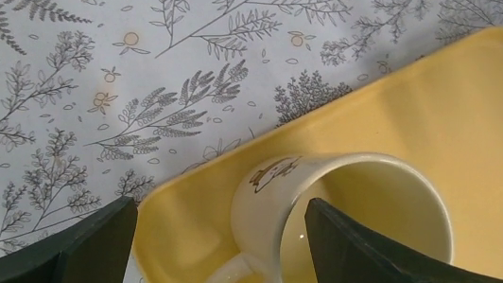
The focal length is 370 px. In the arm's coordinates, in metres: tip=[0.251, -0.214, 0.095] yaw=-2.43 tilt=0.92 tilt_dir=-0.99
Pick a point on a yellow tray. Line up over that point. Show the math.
Yellow tray: at (450, 114)
Going straight down, the gripper lands at: (200, 193)
Error right in the image ≈ 0.178 m
Error up in the image ≈ 0.054 m
Image right, in the arm's axes = (cos(yaw), sin(yaw)) = (cos(-2.43), sin(-2.43)) = (-0.757, -0.653)
Image up, in the arm's axes = (-sin(yaw), cos(yaw)) = (0.653, -0.757)
Move = error right × image right + error up × image up = 0.178 × (-0.757, -0.653) + 0.054 × (0.653, -0.757) = (-0.099, -0.157) m
New position = tip + move = (0.251, -0.214) + (-0.099, -0.157) = (0.152, -0.371) m
Length of the move = √((-0.099)² + (-0.157)²) = 0.186 m
Lined up before moving (within 0.02 m)? 0.186 ≥ 0.02, so no
